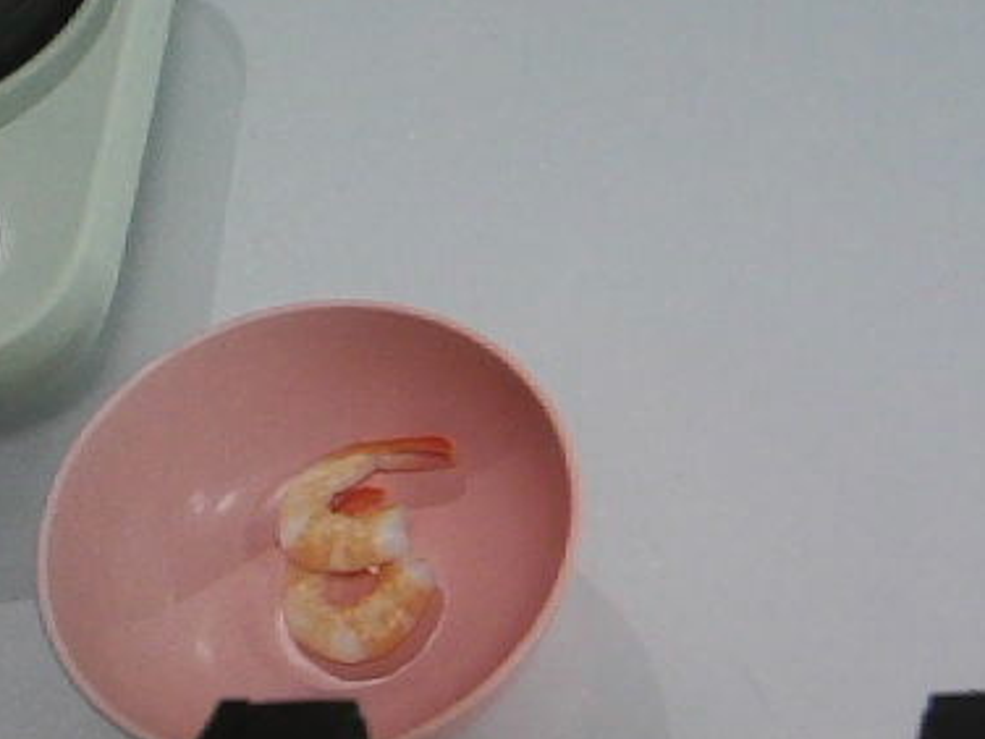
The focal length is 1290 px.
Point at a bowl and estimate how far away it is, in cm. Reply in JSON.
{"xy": [161, 567], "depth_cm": 35.1}
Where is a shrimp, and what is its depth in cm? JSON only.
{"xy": [336, 525], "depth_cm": 36.1}
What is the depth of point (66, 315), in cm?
36.8
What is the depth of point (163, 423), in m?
0.352
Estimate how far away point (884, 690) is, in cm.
36.2
